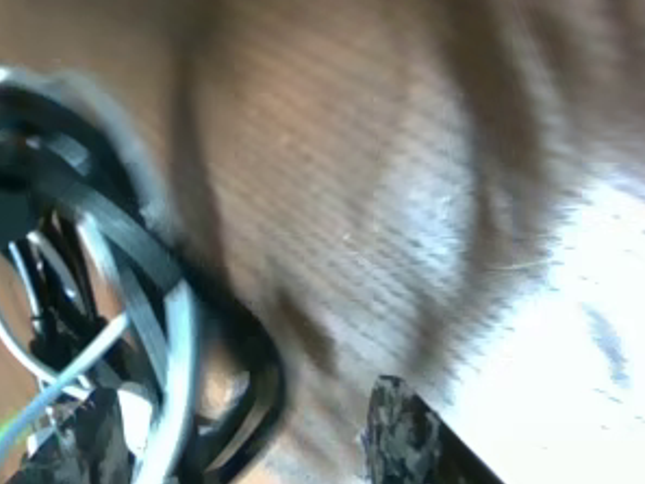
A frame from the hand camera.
| the spot at pixel <615, 261> camera distance | 137 mm |
| the spot at pixel <53, 46> range from camera | 225 mm |
| the spot at pixel <344, 183> depth | 168 mm |
| lens-to-spot at pixel <355, 289> distance | 174 mm |
